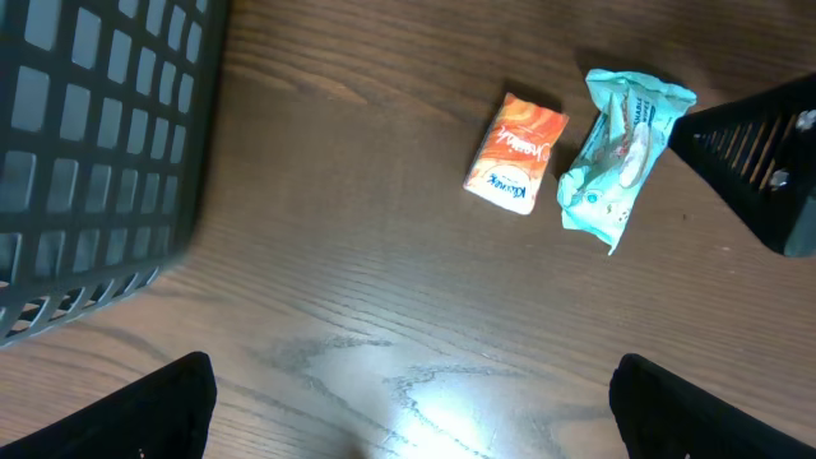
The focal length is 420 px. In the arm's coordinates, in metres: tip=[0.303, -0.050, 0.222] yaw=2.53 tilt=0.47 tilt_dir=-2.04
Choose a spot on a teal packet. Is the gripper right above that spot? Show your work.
Teal packet: pixel (641, 103)
Spot straight below the gripper: (430, 275)
Offset right in the picture ≈ 0.138 m
Offset up in the picture ≈ 0.119 m
Picture right, in the arm's axes = (cos(yaw), sin(yaw)) = (cos(2.53), sin(2.53)) = (-0.819, 0.574)
Picture up, in the arm's axes = (-sin(yaw), cos(yaw)) = (-0.574, -0.819)
Move = offset right × picture right + offset up × picture up = 0.138 × (-0.819, 0.574) + 0.119 × (-0.574, -0.819) = (-0.181, -0.018) m
New position = tip + move = (0.303, -0.050) + (-0.181, -0.018) = (0.122, -0.068) m
Length of the move = √((-0.181)² + (-0.018)²) = 0.182 m
Lined up (within 0.02 m)? 0.182 ≥ 0.02, so no
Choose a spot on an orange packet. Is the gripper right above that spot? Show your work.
Orange packet: pixel (508, 167)
Spot straight below the gripper: (430, 275)
Offset right in the picture ≈ 0.054 m
Offset up in the picture ≈ 0.078 m
Picture right, in the arm's axes = (cos(yaw), sin(yaw)) = (cos(2.53), sin(2.53)) = (-0.819, 0.574)
Picture up, in the arm's axes = (-sin(yaw), cos(yaw)) = (-0.574, -0.819)
Move = offset right × picture right + offset up × picture up = 0.054 × (-0.819, 0.574) + 0.078 × (-0.574, -0.819) = (-0.089, -0.033) m
New position = tip + move = (0.303, -0.050) + (-0.089, -0.033) = (0.214, -0.083) m
Length of the move = √((-0.089)² + (-0.033)²) = 0.095 m
Lined up (within 0.02 m)? 0.095 ≥ 0.02, so no
